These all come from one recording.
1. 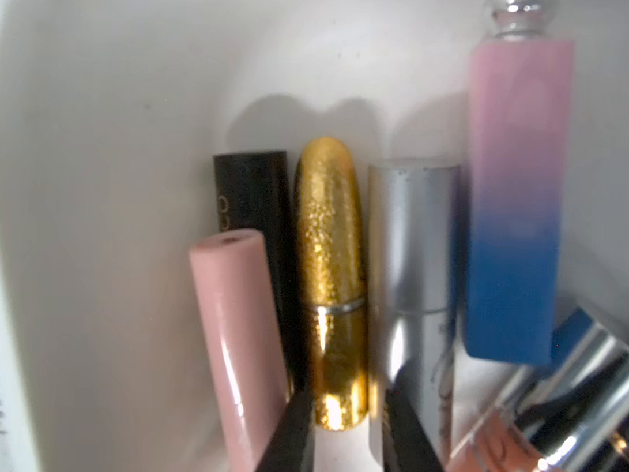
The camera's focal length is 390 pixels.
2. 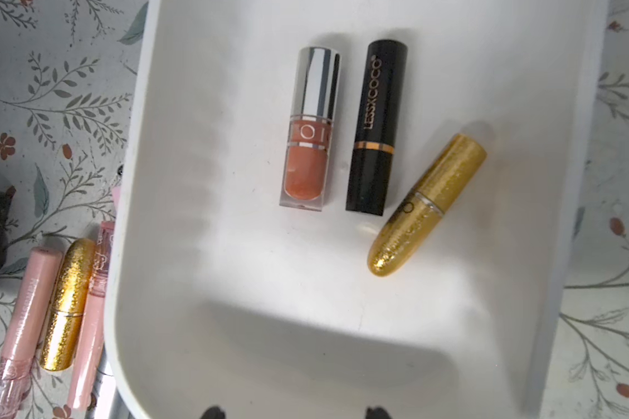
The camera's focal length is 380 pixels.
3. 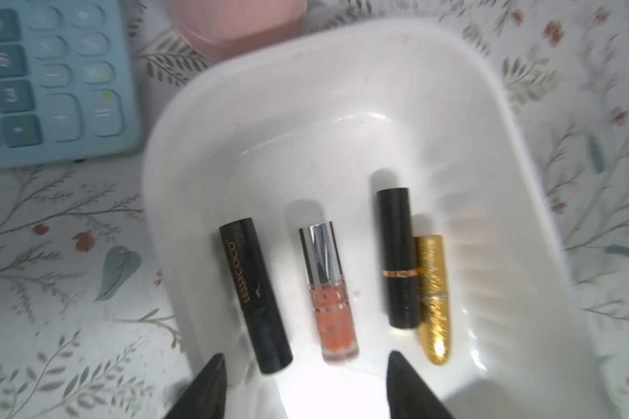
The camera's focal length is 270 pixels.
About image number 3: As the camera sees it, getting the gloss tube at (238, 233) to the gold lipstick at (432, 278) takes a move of 0.111 meters right, 0.026 meters down and 0.014 meters forward.
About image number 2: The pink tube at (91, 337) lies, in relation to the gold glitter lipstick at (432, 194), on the left side of it in the image.
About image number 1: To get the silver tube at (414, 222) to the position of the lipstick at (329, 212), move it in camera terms 0.020 meters left, 0.002 meters up and 0.006 meters forward.
